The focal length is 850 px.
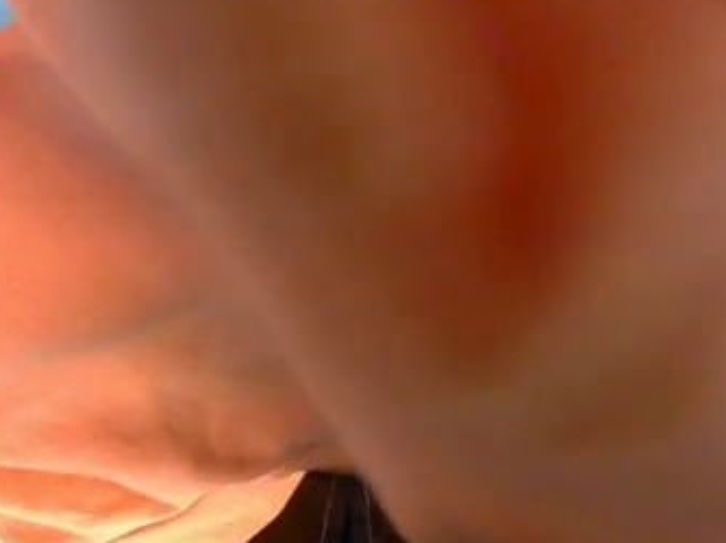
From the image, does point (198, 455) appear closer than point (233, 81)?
No

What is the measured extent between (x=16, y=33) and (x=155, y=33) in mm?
18

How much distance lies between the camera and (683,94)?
0.252 ft

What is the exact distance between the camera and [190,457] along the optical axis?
0.409 feet

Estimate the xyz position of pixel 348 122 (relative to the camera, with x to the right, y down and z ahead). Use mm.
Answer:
(-1, -14, 84)

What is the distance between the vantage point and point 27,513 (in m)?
0.146

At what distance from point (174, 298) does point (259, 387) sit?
0.062 ft

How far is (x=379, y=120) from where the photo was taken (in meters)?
0.084

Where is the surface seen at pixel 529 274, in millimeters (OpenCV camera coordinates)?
(17, 0, 86)

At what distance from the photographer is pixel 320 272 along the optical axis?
0.093m

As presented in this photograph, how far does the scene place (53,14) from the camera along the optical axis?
8.6 centimetres

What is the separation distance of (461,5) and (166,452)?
0.257 feet

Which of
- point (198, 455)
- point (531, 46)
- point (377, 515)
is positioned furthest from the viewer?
point (198, 455)

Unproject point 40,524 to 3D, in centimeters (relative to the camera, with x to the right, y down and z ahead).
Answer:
(-6.2, 4.8, 15.6)

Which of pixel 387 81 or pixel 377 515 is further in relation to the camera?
pixel 377 515

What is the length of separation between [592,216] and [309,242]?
29mm

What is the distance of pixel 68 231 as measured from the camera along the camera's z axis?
0.322ft

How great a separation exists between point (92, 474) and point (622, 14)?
4.06 inches

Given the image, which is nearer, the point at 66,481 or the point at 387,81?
the point at 387,81

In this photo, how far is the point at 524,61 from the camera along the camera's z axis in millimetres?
79

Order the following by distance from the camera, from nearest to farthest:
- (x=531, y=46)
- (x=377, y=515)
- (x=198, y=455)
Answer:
(x=531, y=46) < (x=377, y=515) < (x=198, y=455)

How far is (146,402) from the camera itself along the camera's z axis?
11.8 cm
